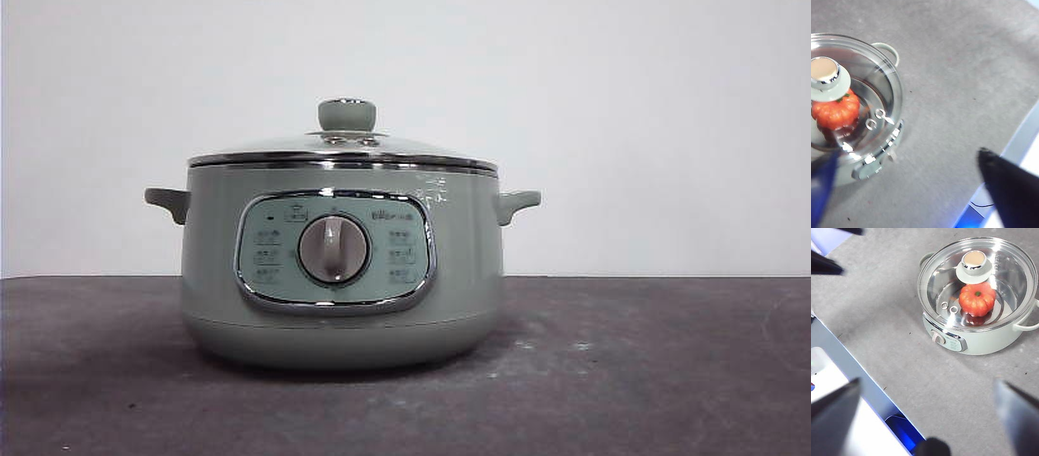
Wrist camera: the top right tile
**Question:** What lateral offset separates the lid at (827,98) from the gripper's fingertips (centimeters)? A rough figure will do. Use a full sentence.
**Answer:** To be in line with the lid at (827,98), the fingertips should slide 11 cm to the left.

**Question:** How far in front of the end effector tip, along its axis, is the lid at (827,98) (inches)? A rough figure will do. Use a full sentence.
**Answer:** Depth-wise, along the approach, the lid at (827,98) lies in front of the fingers by 7 in.

